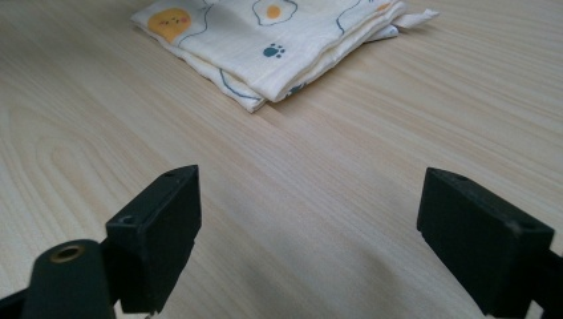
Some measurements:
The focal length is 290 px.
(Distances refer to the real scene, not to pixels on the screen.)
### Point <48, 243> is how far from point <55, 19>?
0.203 m

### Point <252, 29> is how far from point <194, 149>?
0.102 m

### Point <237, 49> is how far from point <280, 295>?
0.145 m

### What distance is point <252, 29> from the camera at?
0.201 m

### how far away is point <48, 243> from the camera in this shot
0.124 m

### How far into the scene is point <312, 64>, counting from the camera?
0.172 m

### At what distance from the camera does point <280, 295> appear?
0.111 m

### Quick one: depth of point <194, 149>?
0.152 m

